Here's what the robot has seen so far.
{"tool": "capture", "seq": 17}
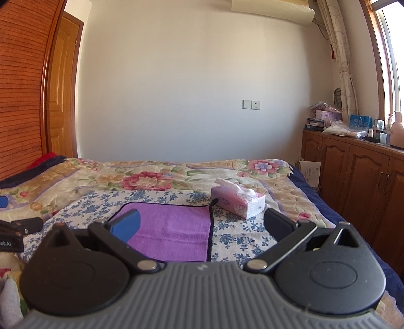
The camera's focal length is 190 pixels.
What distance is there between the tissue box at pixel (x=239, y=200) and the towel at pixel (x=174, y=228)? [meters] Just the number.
0.19
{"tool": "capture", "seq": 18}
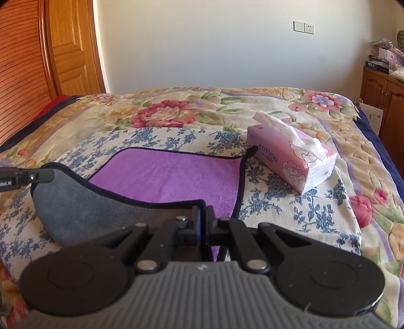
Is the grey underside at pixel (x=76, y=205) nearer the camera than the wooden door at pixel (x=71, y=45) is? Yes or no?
Yes
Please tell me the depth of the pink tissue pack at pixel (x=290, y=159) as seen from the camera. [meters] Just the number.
0.25
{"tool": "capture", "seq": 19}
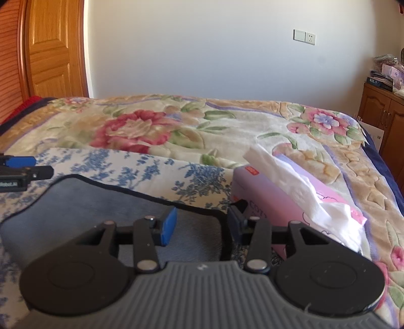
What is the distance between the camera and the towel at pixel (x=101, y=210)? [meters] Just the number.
0.21
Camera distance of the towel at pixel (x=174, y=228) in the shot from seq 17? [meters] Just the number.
0.44
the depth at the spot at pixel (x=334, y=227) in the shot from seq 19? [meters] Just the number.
0.12
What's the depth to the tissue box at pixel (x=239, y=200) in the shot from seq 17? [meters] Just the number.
0.50
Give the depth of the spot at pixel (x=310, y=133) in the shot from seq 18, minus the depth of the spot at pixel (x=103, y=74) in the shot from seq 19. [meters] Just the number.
-0.99
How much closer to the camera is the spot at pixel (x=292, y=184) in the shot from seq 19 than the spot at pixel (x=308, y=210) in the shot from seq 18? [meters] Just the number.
0.08
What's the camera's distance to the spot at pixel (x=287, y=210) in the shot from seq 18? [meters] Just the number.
0.24
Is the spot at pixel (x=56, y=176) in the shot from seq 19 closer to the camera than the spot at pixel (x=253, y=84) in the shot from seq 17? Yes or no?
Yes
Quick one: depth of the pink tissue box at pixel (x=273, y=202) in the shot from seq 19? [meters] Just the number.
0.17
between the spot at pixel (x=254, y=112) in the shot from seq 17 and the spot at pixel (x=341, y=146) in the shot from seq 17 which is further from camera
spot at pixel (x=254, y=112) in the shot from seq 17
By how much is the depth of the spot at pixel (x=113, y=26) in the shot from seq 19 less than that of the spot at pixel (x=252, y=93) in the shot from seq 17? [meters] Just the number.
0.50
